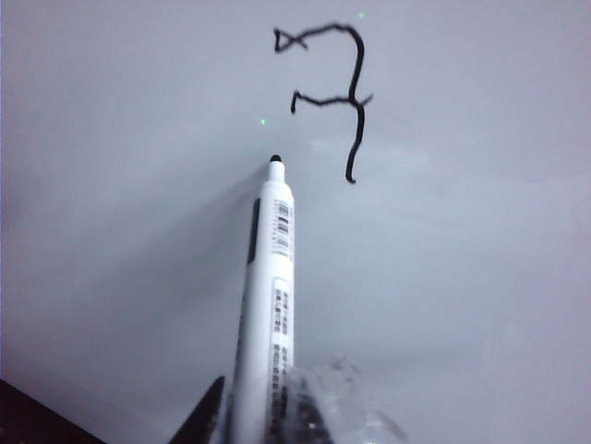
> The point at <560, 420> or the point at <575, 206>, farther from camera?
point at <560, 420>
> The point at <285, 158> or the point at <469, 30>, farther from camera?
point at <285, 158>
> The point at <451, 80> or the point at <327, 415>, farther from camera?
point at <451, 80>
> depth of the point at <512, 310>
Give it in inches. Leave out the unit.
6.6
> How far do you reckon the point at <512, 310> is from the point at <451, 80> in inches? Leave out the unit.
3.7
